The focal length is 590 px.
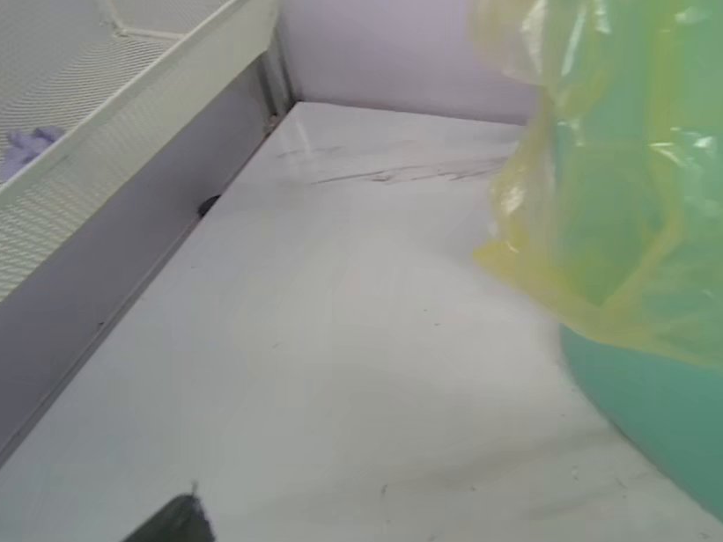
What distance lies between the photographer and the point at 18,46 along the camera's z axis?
0.354 metres

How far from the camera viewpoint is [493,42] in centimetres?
16.1

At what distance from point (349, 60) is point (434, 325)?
29.2 cm

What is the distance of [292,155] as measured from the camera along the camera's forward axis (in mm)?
527

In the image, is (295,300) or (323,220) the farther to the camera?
(323,220)

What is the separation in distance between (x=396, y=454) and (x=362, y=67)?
35.7cm

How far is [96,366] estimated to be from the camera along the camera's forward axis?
41.9 cm

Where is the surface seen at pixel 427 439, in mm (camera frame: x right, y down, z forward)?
(38, 83, 332)

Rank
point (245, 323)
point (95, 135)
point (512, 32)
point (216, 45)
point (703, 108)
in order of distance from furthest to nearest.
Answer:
1. point (245, 323)
2. point (216, 45)
3. point (95, 135)
4. point (512, 32)
5. point (703, 108)

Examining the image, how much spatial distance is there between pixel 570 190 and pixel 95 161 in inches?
7.71

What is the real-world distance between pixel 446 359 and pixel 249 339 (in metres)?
0.125

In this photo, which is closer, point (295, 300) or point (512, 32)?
point (512, 32)

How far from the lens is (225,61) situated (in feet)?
1.087

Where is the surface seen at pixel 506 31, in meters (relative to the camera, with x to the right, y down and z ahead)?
(0.040, -0.062, 0.155)

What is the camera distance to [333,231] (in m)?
0.456

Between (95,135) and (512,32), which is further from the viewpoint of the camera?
(95,135)

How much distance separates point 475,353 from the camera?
36.1 centimetres

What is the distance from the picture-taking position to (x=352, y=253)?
438 mm

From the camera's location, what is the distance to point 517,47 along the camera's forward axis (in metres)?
0.154

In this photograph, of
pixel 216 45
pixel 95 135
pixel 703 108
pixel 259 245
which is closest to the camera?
pixel 703 108

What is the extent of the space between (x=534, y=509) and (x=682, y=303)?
16.1cm

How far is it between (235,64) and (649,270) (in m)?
0.254

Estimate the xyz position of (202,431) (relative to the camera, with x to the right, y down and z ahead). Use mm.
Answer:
(-80, 79, 370)
